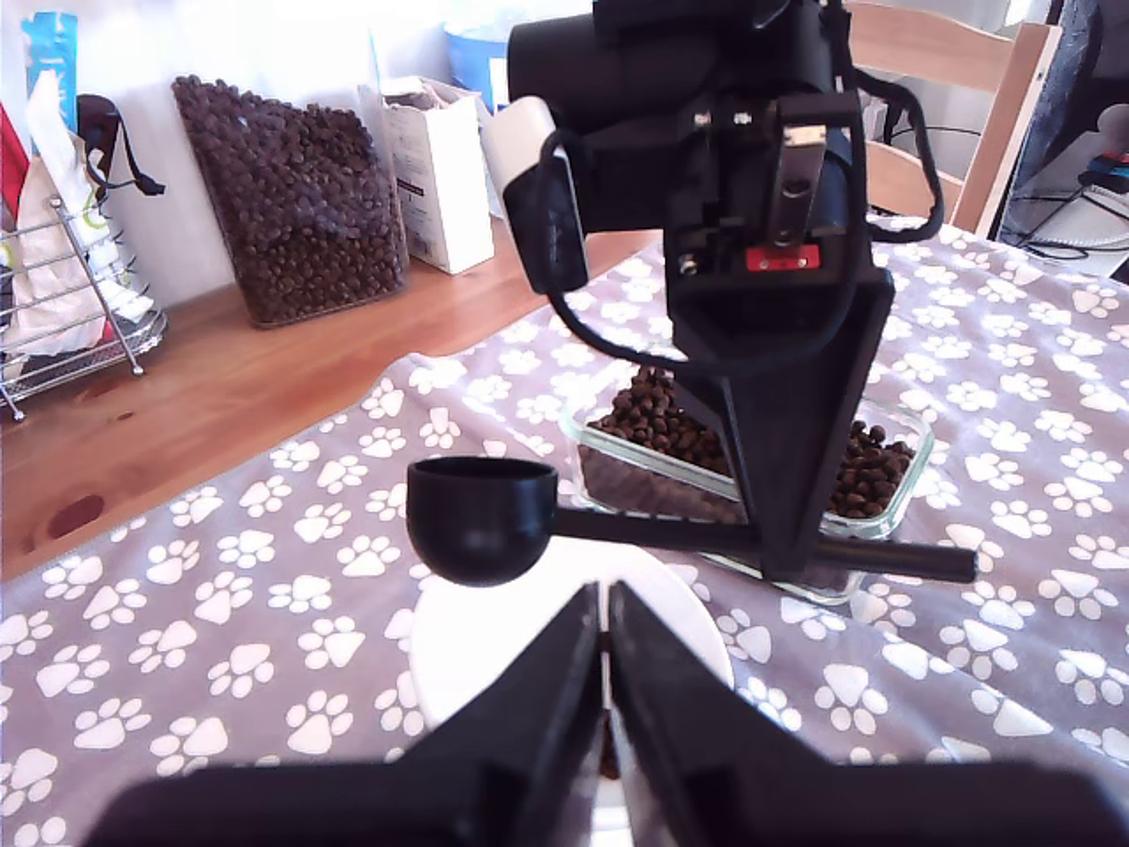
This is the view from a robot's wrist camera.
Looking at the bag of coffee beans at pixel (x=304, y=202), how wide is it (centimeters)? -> Somewhere near 15 cm.
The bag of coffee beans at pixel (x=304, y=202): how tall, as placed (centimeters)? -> Its top is 17 cm up.
